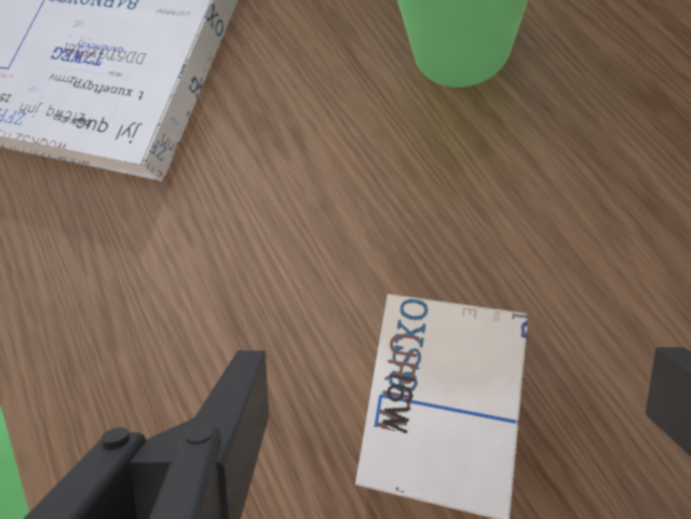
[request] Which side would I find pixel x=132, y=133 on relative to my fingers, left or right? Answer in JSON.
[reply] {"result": "left"}
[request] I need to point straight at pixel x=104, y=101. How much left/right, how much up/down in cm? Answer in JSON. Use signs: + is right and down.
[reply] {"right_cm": -16.7, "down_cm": -8.3}
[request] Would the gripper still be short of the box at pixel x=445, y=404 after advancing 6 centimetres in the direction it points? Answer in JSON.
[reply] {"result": false}
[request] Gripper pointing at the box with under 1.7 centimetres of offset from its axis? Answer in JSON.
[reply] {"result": false}
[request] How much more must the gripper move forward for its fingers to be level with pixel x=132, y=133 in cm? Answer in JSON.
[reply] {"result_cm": 15.5}
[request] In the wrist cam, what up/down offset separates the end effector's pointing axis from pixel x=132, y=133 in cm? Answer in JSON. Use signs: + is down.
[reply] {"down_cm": -6.5}
